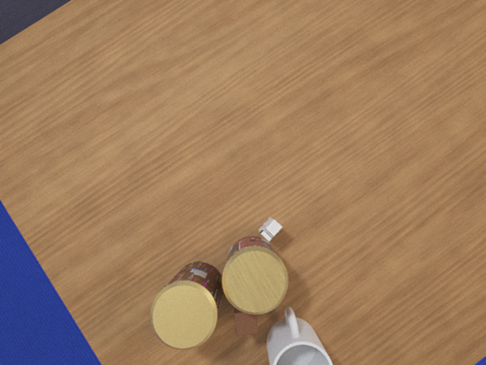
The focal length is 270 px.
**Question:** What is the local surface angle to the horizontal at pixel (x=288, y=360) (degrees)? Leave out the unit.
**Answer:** 0

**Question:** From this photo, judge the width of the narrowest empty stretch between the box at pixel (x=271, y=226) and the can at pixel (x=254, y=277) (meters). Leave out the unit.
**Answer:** 0.004

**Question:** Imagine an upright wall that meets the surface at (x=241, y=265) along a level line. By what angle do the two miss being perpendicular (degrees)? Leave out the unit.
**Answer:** 0

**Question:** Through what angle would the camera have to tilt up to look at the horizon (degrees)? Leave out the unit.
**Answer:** 85

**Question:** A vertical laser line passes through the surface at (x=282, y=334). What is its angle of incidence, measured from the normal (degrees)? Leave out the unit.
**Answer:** 90

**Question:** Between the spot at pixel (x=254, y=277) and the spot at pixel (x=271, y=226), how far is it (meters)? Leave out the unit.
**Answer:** 0.075

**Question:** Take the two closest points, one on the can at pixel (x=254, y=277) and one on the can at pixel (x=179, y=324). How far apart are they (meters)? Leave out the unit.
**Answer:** 0.013

